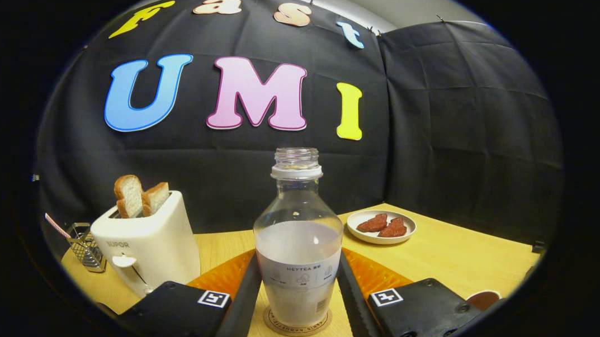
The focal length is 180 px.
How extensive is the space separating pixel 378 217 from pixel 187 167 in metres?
0.573

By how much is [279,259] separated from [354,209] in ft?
2.631

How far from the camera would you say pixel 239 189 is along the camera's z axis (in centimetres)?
53.5

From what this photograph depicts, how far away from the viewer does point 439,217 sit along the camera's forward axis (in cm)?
73.8

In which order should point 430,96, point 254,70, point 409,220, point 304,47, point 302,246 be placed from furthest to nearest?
point 430,96 > point 304,47 > point 254,70 > point 409,220 > point 302,246

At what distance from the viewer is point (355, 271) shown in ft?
0.320

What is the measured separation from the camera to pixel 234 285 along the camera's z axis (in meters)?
0.081

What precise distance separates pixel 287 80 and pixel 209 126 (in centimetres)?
33.1

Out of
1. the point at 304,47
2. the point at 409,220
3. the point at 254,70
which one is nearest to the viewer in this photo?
the point at 409,220

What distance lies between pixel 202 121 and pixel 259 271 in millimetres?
490

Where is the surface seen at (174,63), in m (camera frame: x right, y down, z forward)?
(-0.393, -0.381, 0.374)

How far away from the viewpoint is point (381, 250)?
0.341 m

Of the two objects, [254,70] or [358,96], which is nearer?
[254,70]

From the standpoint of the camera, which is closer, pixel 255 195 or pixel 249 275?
pixel 249 275

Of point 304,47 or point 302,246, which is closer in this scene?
point 302,246

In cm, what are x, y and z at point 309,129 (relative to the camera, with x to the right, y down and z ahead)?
(3.5, -16.3, 65.9)

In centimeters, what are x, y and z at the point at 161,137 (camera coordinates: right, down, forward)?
(-38.5, -10.3, 39.6)

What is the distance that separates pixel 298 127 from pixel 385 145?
0.571 meters

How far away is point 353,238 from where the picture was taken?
1.333 feet

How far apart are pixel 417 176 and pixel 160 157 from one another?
3.695 ft

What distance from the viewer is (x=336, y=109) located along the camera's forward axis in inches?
28.69

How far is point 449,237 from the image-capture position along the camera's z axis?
330mm

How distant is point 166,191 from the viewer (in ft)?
0.792
